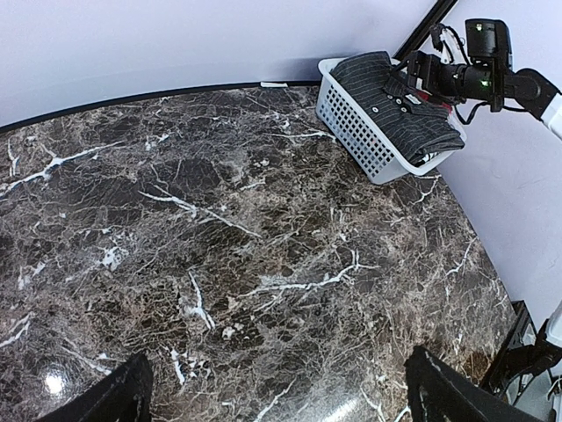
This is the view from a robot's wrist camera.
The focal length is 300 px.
Question: What's the camera depth reading for the spot at 183,85?
Answer: 0.497 metres

Question: What's the camera depth reading for the spot at 374,186?
Answer: 0.533 metres

Question: What's the camera depth reading for the spot at 140,47?
Answer: 0.381 metres

Question: What's the camera depth reading for the spot at 357,387?
Answer: 0.339 metres

Question: What's the camera depth reading for the spot at 247,236?
Answer: 0.390 metres

Question: What's the camera depth reading for the spot at 219,287?
Answer: 0.344 metres

